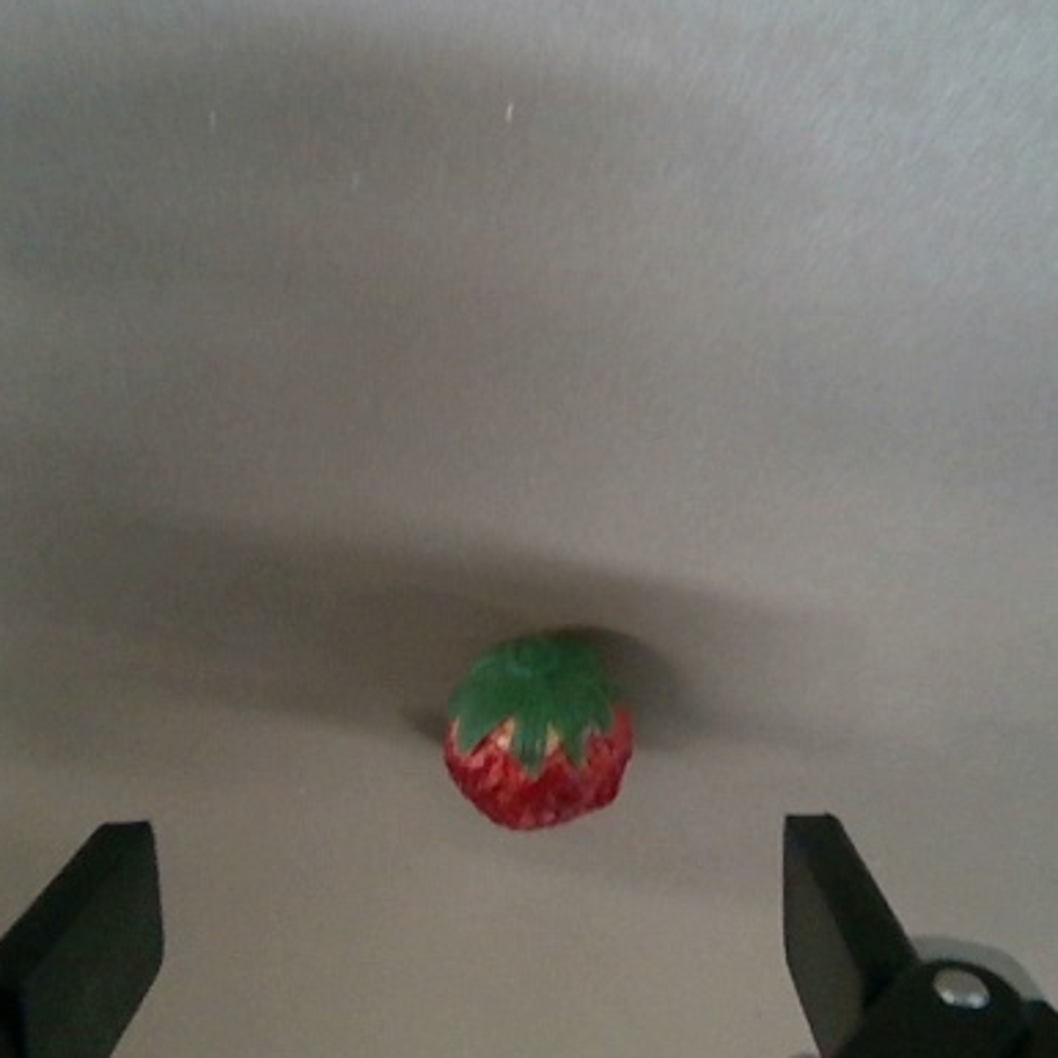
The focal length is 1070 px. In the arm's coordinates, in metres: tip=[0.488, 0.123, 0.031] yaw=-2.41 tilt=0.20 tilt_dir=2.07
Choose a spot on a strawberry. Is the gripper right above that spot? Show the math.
Strawberry: at (539, 737)
Where the gripper would land: (479, 797)
Gap right in the picture ~ 0.010 m
Gap up in the picture ~ 0.010 m
Picture right, in the arm's axes = (cos(yaw), sin(yaw)) = (cos(-2.41), sin(-2.41)) = (-0.744, -0.668)
Picture up, in the arm's axes = (-sin(yaw), cos(yaw)) = (0.668, -0.744)
Move = gap right * picture right + gap up * picture up = 0.010 * (-0.744, -0.668) + 0.010 * (0.668, -0.744) = (-0.001, -0.014) m
Goal = tip + move = (0.488, 0.123) + (-0.001, -0.014) = (0.487, 0.109) m
Length of the move = sqrt((-0.001)**2 + (-0.014)**2) = 0.014 m
Lined up (within 0.02 m)? 0.014 < 0.02, so yes
